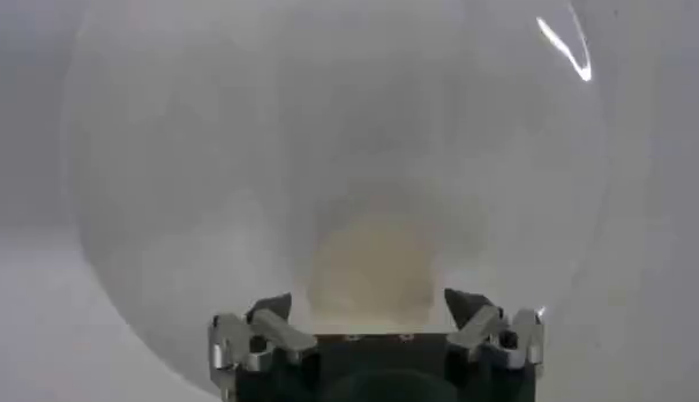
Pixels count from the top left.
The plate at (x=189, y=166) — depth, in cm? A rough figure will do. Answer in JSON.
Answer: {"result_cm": 21}
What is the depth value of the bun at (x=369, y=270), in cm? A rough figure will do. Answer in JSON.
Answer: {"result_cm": 24}
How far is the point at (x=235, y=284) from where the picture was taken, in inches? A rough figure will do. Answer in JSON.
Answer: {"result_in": 9}
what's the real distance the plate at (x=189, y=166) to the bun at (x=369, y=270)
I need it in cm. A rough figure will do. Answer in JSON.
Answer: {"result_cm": 12}
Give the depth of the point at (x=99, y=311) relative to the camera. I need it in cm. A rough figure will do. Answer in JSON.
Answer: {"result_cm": 21}
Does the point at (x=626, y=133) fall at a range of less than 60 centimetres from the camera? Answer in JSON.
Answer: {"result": true}
